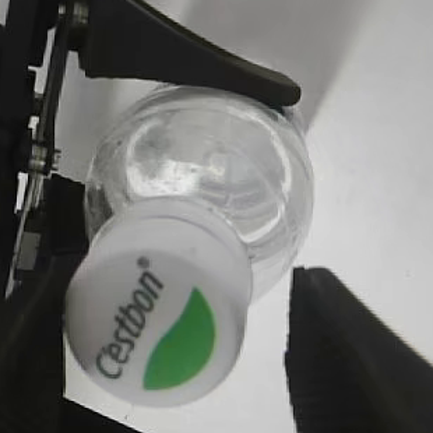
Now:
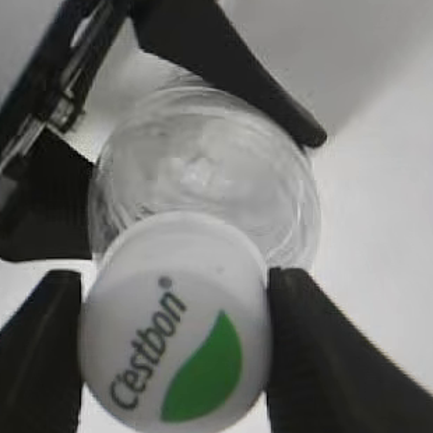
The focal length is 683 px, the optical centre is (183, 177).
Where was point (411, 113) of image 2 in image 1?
[394, 29]
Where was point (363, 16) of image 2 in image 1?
out of view
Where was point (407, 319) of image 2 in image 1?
out of view
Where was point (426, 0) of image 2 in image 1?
out of view
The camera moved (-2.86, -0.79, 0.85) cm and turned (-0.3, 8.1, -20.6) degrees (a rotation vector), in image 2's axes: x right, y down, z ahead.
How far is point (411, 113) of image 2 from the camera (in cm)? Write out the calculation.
Match in image 1: (394, 29)
Lens distortion: small
Without the rotation = (394, 29) rotated by (0.3, -8.1, 20.6) degrees = (331, 95)
Shift in x = 331 - 411 = -80 px
Pixels from centre = 331 - 183 = 148 px
Depth = (focal length × move right - pixels from centre × move ahead) / shift = (683 × (-2.86) - 148 × 0.85) / (-80) = (-1953.38 - 125.8) / (-80) = -2079.18 / (-80) = 26.0 cm
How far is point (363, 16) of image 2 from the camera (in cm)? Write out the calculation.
Match in image 1: out of view, so can't triangulate
Depth by eye ≈ 25.4 cm
